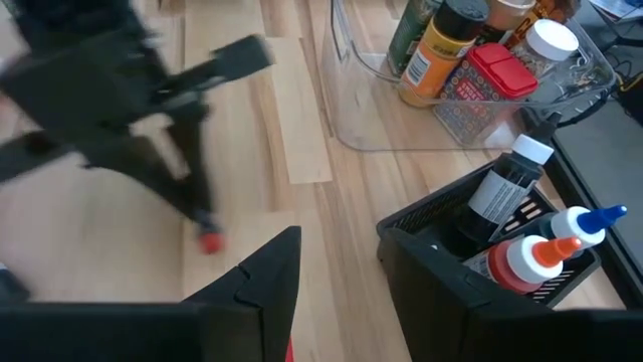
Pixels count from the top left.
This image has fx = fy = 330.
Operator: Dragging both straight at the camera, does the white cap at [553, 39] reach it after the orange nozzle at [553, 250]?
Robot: yes
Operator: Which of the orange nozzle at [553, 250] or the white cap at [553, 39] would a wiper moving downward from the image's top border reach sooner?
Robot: the white cap
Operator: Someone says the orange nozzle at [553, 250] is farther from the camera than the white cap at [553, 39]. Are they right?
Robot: no
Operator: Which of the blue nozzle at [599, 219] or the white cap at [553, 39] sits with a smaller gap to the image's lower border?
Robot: the blue nozzle
